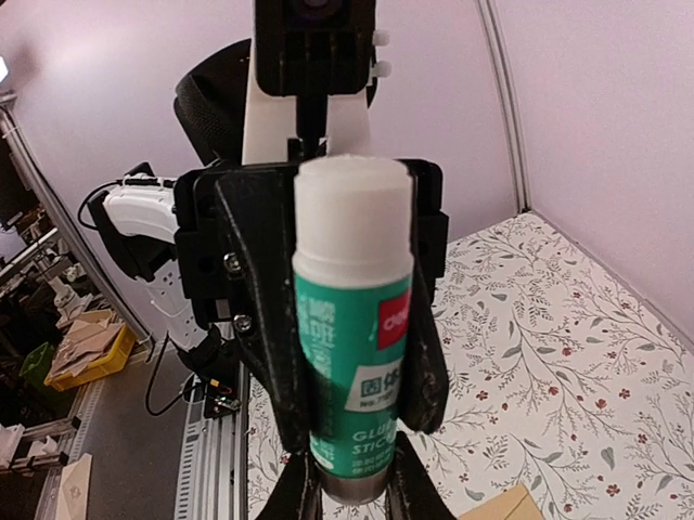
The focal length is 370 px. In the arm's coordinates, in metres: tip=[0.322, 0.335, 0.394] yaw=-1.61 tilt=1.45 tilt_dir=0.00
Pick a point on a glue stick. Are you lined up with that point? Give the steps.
Glue stick: at (352, 259)
Where the gripper would land if lowered vertically: (353, 446)
Offset right in the picture ≈ 0.020 m
Offset up in the picture ≈ -0.007 m, ignoring height (the point only appears above the landing spot because of the viewpoint)
Picture right, in the arm's axes = (cos(yaw), sin(yaw)) = (cos(-1.61), sin(-1.61)) = (-0.039, -0.999)
Picture up, in the arm's axes = (-sin(yaw), cos(yaw)) = (0.999, -0.039)
Move = offset right × picture right + offset up × picture up = 0.020 × (-0.039, -0.999) + (-0.007) × (0.999, -0.039) = (-0.008, -0.020) m
Target = tip + move = (0.322, 0.335) + (-0.008, -0.020) = (0.314, 0.315) m
Length of the move = √((-0.008)² + (-0.020)²) = 0.022 m
Lined up (within 0.02 m)? 0.022 ≥ 0.02, so no
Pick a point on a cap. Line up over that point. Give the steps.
Cap: at (352, 199)
Where the gripper would land if lowered vertically: (353, 446)
Offset right in the picture ≈ 0.023 m
Offset up in the picture ≈ -0.005 m, ignoring height (the point only appears above the landing spot because of the viewpoint)
Picture right, in the arm's axes = (cos(yaw), sin(yaw)) = (cos(-1.61), sin(-1.61)) = (-0.039, -0.999)
Picture up, in the arm's axes = (-sin(yaw), cos(yaw)) = (0.999, -0.039)
Move = offset right × picture right + offset up × picture up = 0.023 × (-0.039, -0.999) + (-0.005) × (0.999, -0.039) = (-0.006, -0.023) m
Target = tip + move = (0.322, 0.335) + (-0.006, -0.023) = (0.316, 0.312) m
Length of the move = √((-0.006)² + (-0.023)²) = 0.024 m
Lined up before moving (within 0.02 m)? 0.024 ≥ 0.02, so no
